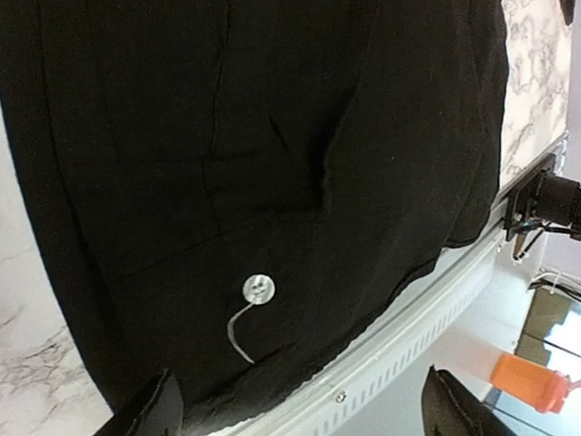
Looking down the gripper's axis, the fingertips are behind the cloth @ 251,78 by 8.7 cm.
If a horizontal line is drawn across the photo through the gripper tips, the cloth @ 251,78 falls above it.
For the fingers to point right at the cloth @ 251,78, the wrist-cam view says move up.
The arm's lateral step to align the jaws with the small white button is 1.8 cm to the left.
